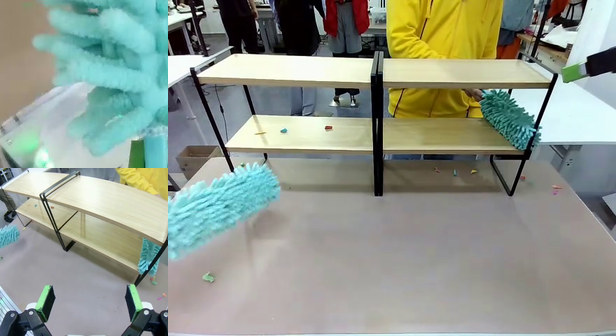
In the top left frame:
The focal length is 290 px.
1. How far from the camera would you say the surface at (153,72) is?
3.8 inches
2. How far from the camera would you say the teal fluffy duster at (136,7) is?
3.4 inches
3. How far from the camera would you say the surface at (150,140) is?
4.3 inches
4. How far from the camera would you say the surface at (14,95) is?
11.8 inches
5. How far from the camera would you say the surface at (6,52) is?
11.0 inches
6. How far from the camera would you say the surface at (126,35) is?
3.3 inches
